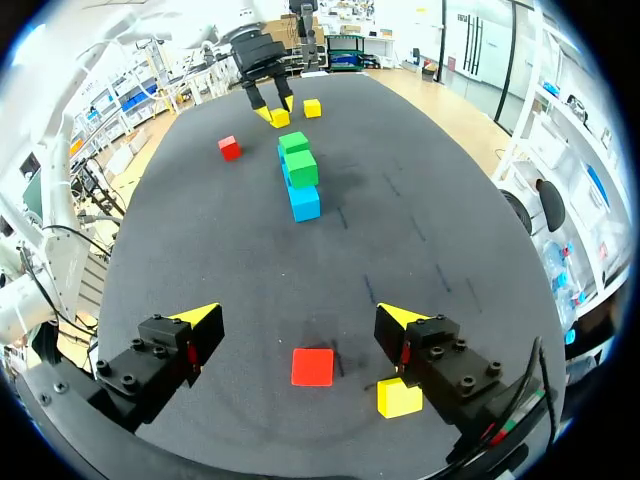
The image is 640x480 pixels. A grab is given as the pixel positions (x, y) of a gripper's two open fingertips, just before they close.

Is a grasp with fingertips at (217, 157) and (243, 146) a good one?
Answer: Yes

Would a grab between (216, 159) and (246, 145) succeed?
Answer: Yes

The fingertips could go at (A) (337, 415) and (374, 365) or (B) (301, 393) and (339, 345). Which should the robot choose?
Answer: B

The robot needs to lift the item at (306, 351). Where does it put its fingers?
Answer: [[285, 365], [344, 365]]

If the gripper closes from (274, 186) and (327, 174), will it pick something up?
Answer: Yes

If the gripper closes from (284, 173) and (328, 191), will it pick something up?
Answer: Yes

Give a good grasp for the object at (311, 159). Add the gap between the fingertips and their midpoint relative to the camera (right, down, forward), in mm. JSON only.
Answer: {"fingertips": [[278, 192], [327, 181]], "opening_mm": 56, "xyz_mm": [-4, -52, 235]}

